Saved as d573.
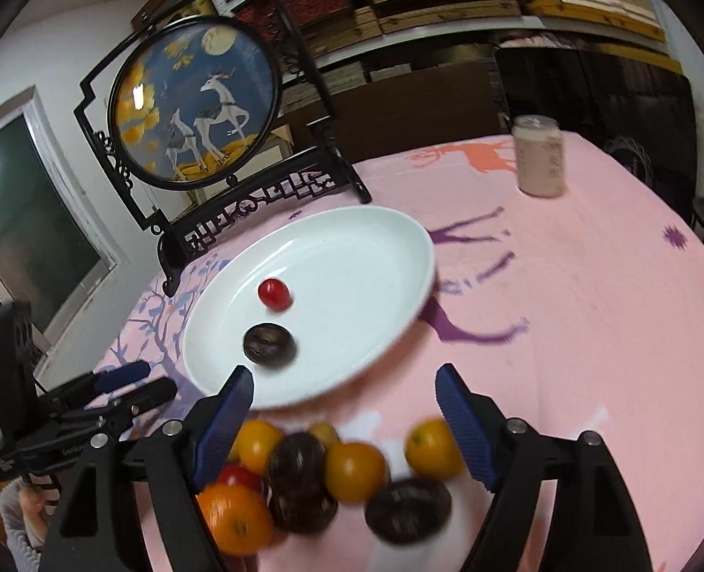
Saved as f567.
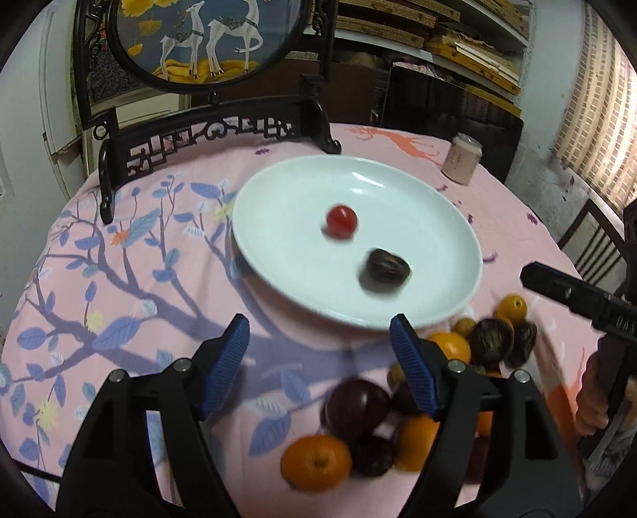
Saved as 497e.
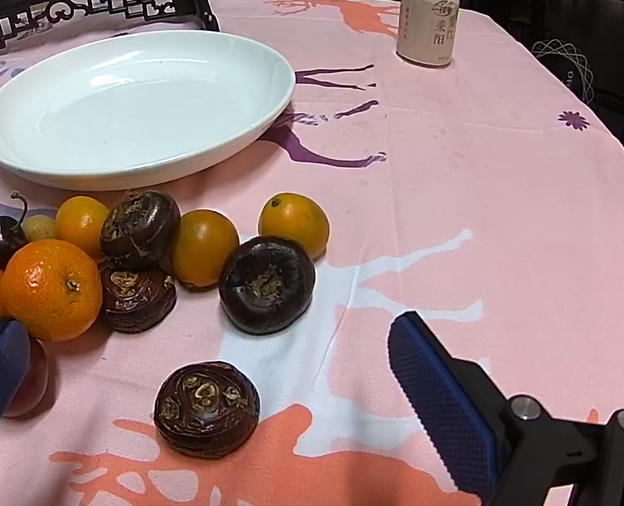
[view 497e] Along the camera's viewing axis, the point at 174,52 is 381 mm out.
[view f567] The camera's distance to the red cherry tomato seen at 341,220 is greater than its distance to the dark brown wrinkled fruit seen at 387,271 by 41 mm.
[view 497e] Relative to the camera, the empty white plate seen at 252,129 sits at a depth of 252 mm.
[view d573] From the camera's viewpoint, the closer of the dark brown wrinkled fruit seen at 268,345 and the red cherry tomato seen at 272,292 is the dark brown wrinkled fruit.
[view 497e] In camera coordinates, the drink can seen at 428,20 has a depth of 389 mm.
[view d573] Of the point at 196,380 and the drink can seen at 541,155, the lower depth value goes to the point at 196,380.
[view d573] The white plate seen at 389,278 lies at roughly 261 mm from the camera.
